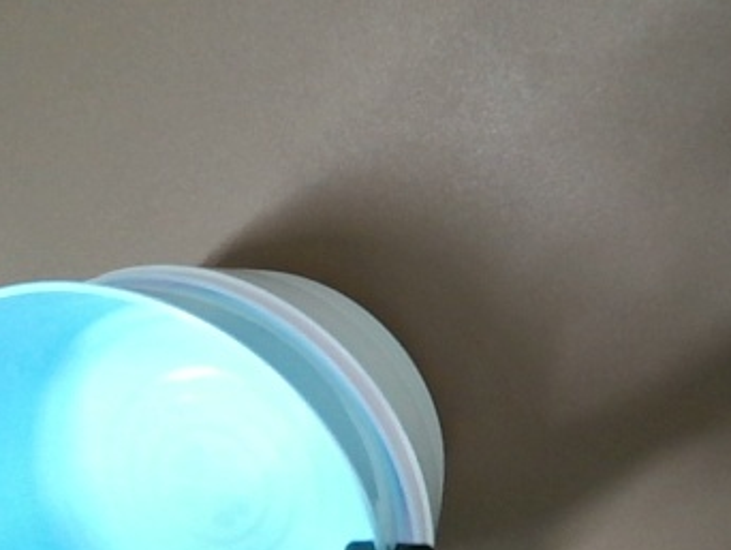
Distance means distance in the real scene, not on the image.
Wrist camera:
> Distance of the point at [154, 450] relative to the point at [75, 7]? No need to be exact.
13 cm
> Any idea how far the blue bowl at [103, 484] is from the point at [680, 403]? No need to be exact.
15 cm
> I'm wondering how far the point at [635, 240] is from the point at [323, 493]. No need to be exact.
10 cm
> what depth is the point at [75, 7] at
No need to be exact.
24 cm
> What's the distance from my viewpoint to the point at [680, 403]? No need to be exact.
20 cm
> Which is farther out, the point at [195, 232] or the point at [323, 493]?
the point at [195, 232]
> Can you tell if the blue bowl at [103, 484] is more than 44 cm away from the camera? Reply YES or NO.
NO
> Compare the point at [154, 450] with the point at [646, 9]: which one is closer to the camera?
the point at [646, 9]
